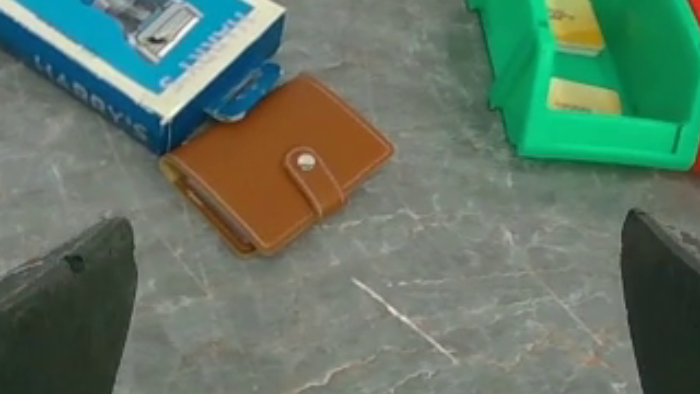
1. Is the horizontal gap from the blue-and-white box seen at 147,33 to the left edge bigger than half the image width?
no
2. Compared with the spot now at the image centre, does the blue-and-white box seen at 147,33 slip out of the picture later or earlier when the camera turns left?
later
